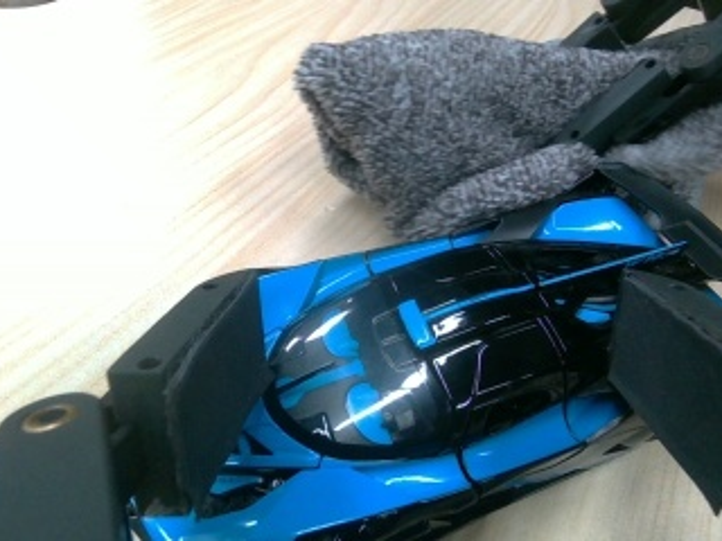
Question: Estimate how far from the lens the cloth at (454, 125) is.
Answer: Maybe 127 millimetres.

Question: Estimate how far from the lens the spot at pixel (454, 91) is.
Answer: Maybe 126 millimetres.

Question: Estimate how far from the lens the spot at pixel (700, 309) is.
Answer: Maybe 70 millimetres.

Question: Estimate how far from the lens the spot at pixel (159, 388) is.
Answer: Maybe 62 millimetres.

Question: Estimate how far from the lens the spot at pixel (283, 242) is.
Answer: Maybe 159 millimetres.

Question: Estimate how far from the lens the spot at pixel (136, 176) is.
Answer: Maybe 177 millimetres.

